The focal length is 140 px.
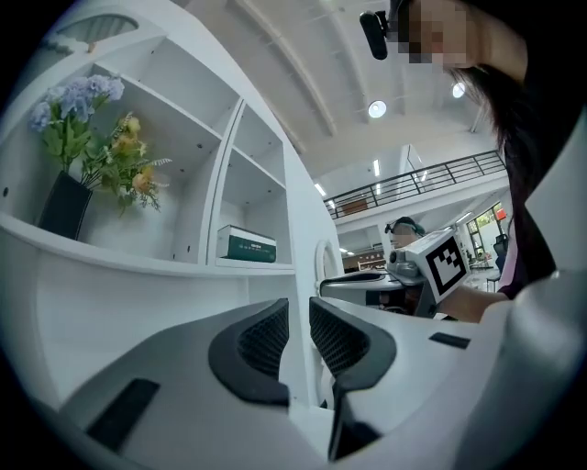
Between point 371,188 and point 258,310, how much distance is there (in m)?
5.138

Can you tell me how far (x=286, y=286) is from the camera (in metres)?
0.444

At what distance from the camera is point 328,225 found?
197.0 centimetres

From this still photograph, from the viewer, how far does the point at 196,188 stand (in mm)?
294

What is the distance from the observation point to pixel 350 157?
15.904 feet

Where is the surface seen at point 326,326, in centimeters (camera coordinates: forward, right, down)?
(8.8, 2.2, 6.9)

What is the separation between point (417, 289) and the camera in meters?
0.135

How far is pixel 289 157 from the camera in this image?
1.341 metres

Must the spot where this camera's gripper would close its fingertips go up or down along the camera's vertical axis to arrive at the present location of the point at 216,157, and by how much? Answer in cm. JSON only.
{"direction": "up", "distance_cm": 22.7}

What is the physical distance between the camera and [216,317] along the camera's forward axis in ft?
0.229

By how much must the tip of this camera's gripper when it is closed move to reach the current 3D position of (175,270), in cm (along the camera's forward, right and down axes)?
(5.9, -19.2, 0.6)

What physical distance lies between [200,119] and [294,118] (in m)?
4.993

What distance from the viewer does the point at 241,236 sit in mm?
303

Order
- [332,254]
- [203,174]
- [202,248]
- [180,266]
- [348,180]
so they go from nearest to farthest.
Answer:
[180,266]
[202,248]
[203,174]
[332,254]
[348,180]

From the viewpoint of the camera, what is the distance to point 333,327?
8.1 centimetres

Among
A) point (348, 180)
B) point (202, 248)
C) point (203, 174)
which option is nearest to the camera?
point (202, 248)

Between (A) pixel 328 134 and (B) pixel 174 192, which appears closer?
(B) pixel 174 192

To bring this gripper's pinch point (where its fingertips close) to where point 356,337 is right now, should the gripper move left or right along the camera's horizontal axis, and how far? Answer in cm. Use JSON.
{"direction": "right", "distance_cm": 2.6}

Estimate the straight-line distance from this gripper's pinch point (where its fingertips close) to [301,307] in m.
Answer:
0.356

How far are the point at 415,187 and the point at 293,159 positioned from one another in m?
4.425

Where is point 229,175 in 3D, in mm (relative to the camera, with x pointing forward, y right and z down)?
(417, -219, -187)

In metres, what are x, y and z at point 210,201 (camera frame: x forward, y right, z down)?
(0.245, -0.168, -0.060)

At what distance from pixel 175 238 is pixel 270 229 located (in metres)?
0.316

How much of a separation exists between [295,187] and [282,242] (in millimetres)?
905

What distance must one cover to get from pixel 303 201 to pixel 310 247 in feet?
1.519

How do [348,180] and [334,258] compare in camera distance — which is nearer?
[334,258]

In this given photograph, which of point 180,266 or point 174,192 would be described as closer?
point 180,266
